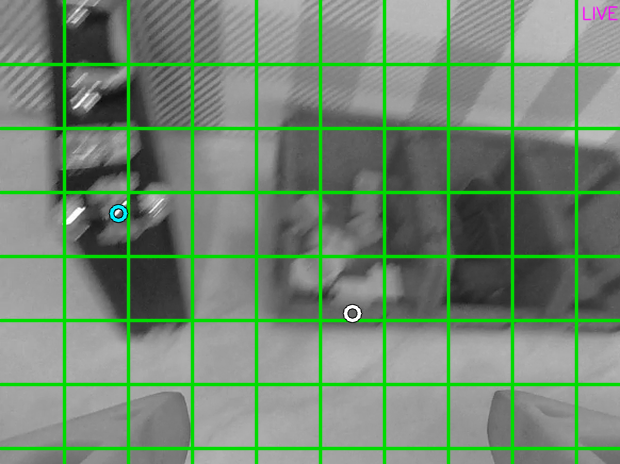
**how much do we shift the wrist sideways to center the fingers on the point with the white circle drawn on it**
1.7 cm to the right

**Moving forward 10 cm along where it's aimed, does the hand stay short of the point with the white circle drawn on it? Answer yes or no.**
yes

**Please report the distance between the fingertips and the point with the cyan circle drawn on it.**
approximately 20.7 cm

